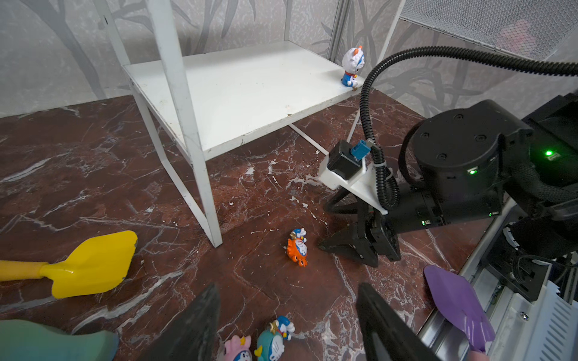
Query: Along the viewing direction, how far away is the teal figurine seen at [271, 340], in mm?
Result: About 211 millimetres.
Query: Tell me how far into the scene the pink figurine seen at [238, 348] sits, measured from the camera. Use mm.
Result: The pink figurine seen at [238, 348] sits about 208 millimetres away.
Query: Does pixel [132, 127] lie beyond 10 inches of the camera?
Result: Yes.
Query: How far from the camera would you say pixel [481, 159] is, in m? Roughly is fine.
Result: 0.15 metres, roughly.
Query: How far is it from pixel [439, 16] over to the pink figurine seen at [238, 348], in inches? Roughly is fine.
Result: Approximately 33 inches.
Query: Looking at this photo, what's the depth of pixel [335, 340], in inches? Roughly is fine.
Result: It's 10 inches away.
